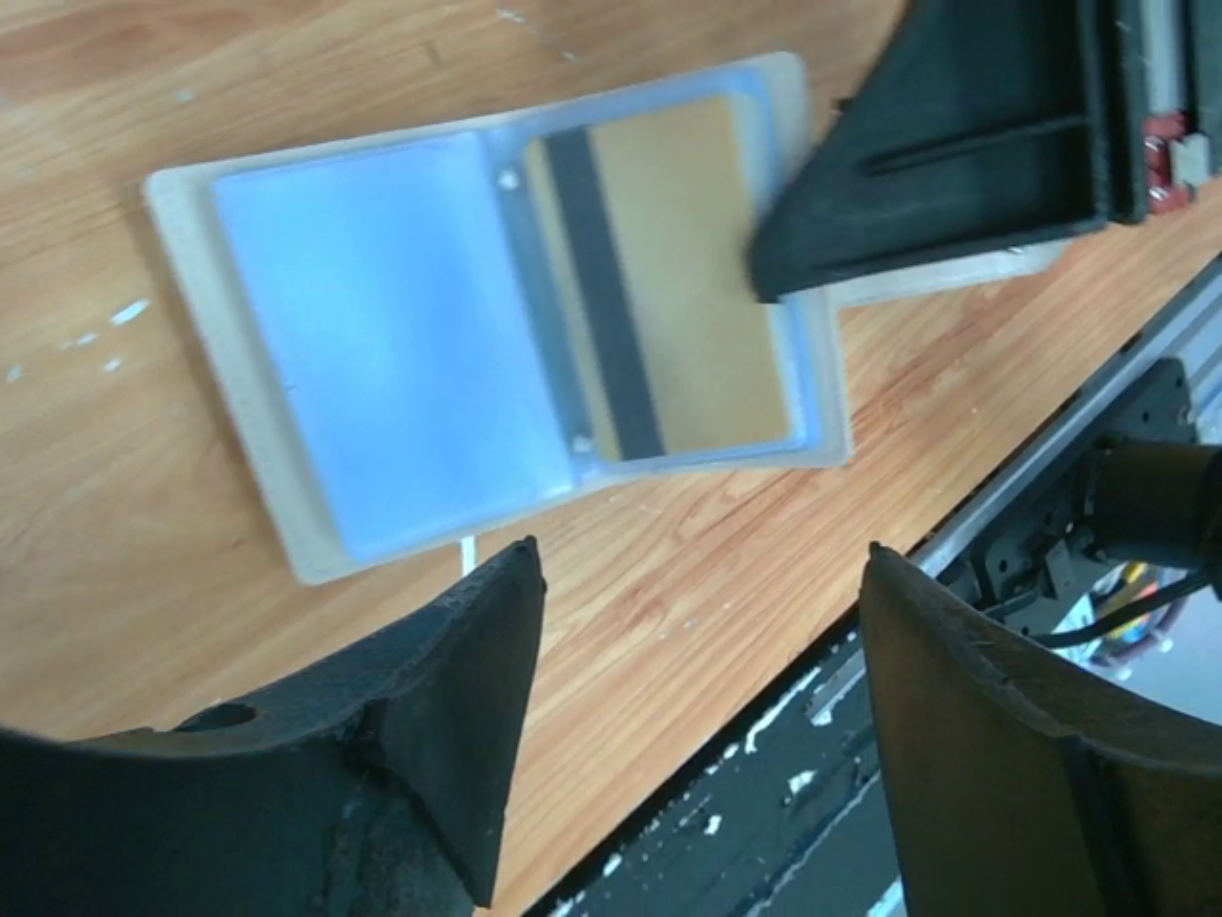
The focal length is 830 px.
What's the tan credit card at (642, 195)'s width? -> 49mm.
From the image, estimate how long the tan credit card at (642, 195) really is. -> 85mm.
Where along the depth axis is the tan credit card at (642, 195), counting from the camera? -> 205mm.
